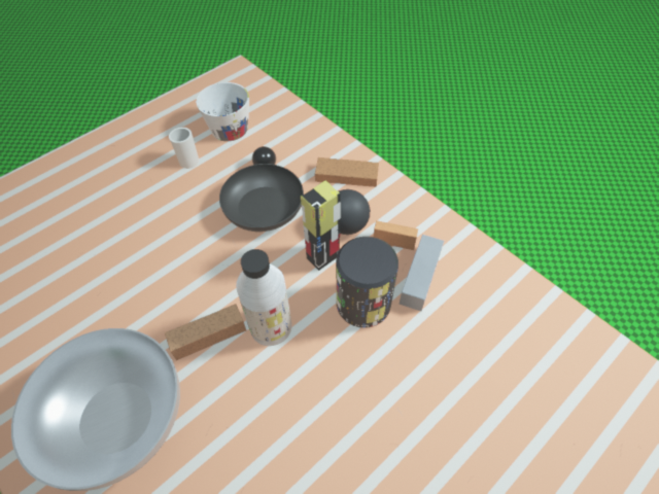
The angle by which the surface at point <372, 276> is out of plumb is 90°.
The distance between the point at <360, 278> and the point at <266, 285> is 10.9 cm.
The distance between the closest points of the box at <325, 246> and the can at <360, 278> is 4.3 cm.
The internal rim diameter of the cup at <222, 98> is 8.3 cm.
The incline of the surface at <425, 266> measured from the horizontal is 0°.
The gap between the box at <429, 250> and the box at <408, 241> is 0.5 cm.
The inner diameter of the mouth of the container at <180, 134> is 3.0 cm.
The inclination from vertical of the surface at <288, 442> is 90°.
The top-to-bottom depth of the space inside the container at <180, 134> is 5.2 cm.
